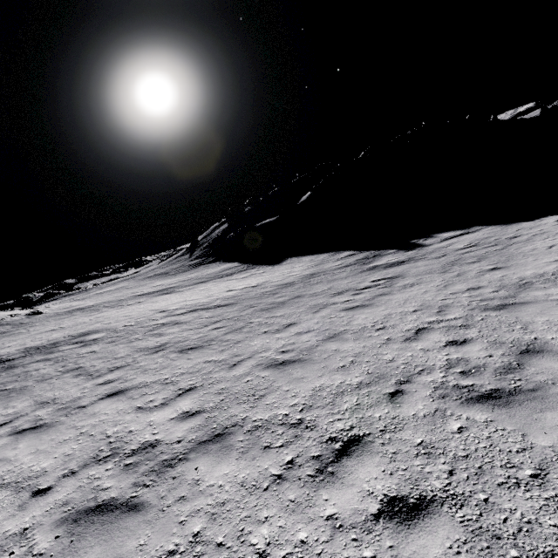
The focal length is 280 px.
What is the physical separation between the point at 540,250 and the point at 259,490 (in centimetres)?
1366

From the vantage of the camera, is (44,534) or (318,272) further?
(318,272)

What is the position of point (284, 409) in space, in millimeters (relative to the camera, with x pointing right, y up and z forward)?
(103, -2365, 5062)

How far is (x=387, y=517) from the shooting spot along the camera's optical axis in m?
2.88

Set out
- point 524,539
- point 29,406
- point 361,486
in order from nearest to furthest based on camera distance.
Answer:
point 524,539, point 361,486, point 29,406

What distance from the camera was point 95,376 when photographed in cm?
893

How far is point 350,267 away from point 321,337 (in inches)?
424

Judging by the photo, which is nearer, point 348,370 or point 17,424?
point 348,370

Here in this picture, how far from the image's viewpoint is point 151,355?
9773 millimetres

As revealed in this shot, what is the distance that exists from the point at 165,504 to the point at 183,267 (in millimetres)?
49094

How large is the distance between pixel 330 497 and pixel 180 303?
17.5 m

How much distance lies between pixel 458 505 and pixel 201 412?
4321 mm

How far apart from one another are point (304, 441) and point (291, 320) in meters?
6.06

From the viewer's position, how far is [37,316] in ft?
89.7

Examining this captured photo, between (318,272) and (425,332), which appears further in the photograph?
(318,272)

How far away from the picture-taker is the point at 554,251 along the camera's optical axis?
416 inches

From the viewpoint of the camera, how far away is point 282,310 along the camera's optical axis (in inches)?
463

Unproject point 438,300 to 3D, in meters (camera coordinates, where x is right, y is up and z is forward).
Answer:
(5.03, -0.68, 8.83)

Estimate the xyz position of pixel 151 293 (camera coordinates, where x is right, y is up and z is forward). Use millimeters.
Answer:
(-13577, -1529, 29656)

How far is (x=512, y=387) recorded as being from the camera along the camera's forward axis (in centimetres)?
433

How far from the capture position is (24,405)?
7832 millimetres

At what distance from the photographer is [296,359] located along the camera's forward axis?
695cm

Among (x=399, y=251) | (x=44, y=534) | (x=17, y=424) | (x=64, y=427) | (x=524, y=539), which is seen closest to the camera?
(x=524, y=539)
